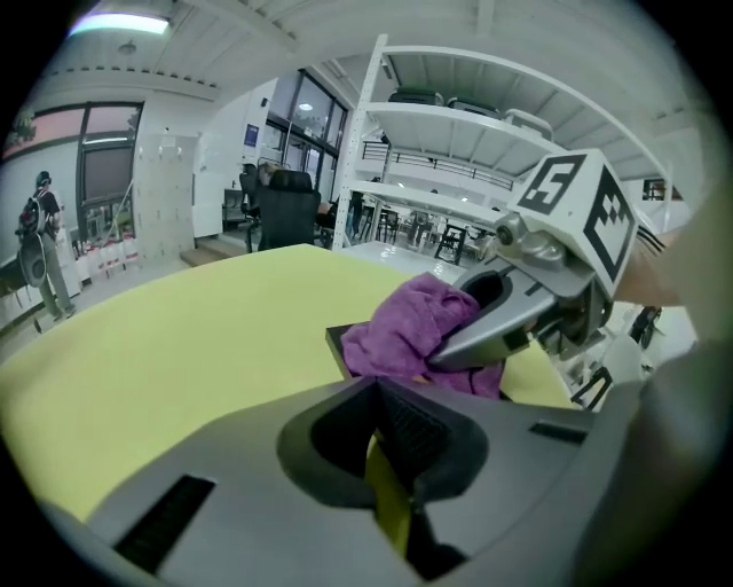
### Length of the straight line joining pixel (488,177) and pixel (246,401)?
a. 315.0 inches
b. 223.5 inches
a

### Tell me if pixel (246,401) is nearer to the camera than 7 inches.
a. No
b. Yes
b

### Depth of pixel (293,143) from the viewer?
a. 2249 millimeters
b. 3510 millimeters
b

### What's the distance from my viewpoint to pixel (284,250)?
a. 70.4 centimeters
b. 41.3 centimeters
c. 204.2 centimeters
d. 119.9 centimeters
b

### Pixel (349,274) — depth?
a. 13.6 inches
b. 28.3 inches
a

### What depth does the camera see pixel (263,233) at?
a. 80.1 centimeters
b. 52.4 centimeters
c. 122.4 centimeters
c

